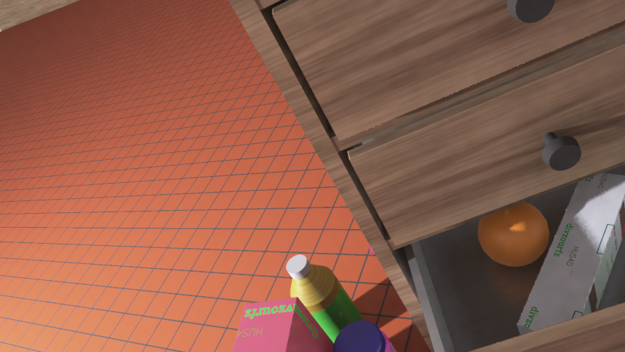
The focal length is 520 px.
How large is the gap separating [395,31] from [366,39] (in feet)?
0.07

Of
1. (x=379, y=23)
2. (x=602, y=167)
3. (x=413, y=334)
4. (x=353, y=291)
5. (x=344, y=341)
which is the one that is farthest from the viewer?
(x=353, y=291)

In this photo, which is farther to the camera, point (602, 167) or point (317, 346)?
point (317, 346)

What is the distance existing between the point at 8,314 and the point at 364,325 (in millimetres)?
987

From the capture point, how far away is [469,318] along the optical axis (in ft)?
1.76

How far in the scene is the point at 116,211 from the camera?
133.7cm

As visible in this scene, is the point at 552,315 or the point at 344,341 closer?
the point at 552,315

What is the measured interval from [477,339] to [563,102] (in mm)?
251

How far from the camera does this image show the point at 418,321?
1.862ft

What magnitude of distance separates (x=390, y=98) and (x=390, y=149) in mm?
46

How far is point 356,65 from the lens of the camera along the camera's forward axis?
14.24 inches

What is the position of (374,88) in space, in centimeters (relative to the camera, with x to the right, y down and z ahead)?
(4.5, -6.3, 37.4)

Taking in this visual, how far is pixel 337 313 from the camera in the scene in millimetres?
709

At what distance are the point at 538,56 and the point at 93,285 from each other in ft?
3.47

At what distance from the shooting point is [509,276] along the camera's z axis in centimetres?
55.1

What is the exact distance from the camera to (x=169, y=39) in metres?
2.21

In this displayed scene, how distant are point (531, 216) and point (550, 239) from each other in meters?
0.06

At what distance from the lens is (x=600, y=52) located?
1.224 feet

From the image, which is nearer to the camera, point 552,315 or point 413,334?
point 552,315

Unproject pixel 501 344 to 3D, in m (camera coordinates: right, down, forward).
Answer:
(0.141, 0.125, 0.388)

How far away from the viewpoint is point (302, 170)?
43.75 inches

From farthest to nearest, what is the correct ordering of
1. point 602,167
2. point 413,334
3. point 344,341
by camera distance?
point 413,334, point 344,341, point 602,167

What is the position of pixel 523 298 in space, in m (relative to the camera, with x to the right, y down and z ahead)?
(0.213, 0.124, 0.527)
